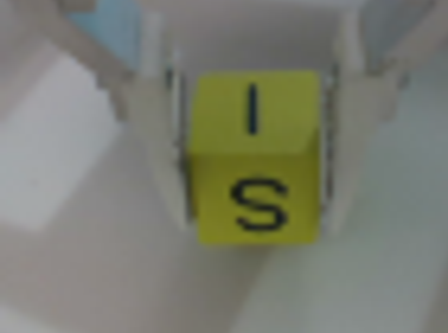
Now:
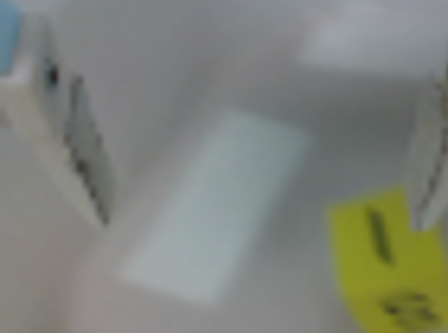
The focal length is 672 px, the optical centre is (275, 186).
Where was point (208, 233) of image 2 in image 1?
[64, 162]
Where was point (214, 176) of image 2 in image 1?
[79, 100]
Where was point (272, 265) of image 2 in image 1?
[130, 200]
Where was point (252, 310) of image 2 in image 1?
[103, 248]
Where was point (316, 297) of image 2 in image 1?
[174, 237]
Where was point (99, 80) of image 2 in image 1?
out of view
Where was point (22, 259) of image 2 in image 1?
out of view
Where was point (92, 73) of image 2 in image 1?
out of view
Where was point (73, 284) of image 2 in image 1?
out of view
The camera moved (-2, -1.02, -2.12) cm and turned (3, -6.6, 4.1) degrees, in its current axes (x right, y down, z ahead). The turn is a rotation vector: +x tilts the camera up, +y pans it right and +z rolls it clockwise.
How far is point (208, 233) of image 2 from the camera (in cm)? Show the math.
Same point in image 1: (64, 162)
Lens distortion: small
Corrected for the turn = (64, 162) rotated by (-3, 6.6, -4.1) degrees = (146, 209)
Shift in x = 146 - 208 = -62 px
Pixels from centre = 146 - 275 = -129 px
Depth = (focal length · move right - pixels from centre · move ahead) / shift = (672 · (-2) - (-129) · (-2.12)) / (-62) = (-1344 - 273.48) / (-62) = -1617.48 / (-62) = 26.1 cm
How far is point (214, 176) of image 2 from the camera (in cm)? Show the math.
Same point in image 1: (79, 100)
Lens distortion: small
Corrected for the turn = (79, 100) rotated by (-3, 6.6, -4.1) degrees = (157, 148)
Shift in x = 157 - 214 = -57 px
Pixels from centre = 157 - 275 = -118 px
Depth = (focal length · move right - pixels from centre · move ahead) / shift = (672 · (-2) - (-118) · (-2.12)) / (-57) = (-1344 - 250.16) / (-57) = -1594.16 / (-57) = 28.0 cm
